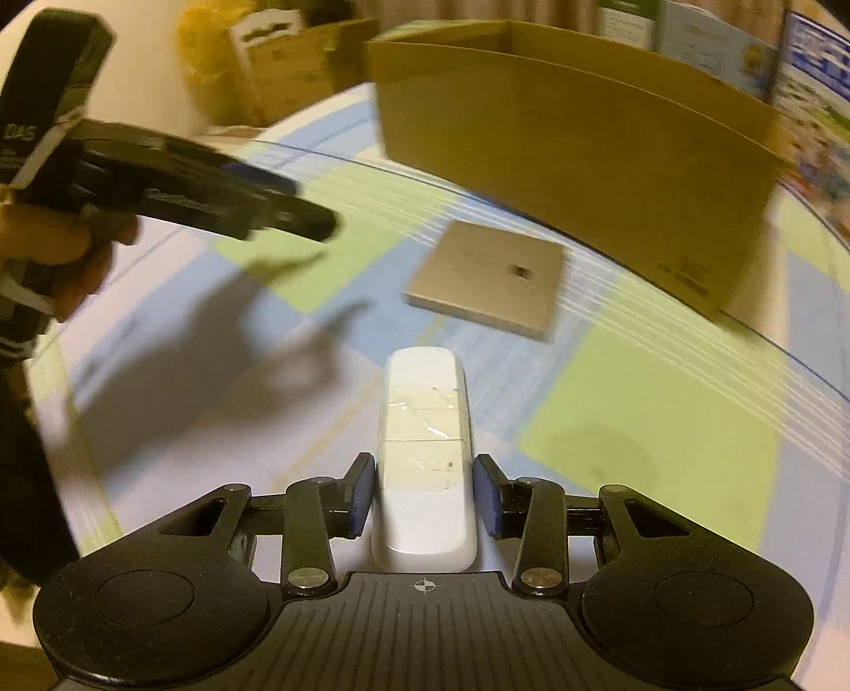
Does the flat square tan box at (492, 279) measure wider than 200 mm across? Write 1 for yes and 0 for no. 0
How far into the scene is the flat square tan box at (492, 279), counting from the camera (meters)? I'd say 0.237 m.
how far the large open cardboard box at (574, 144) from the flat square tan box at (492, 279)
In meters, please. They're about 0.106 m apart.
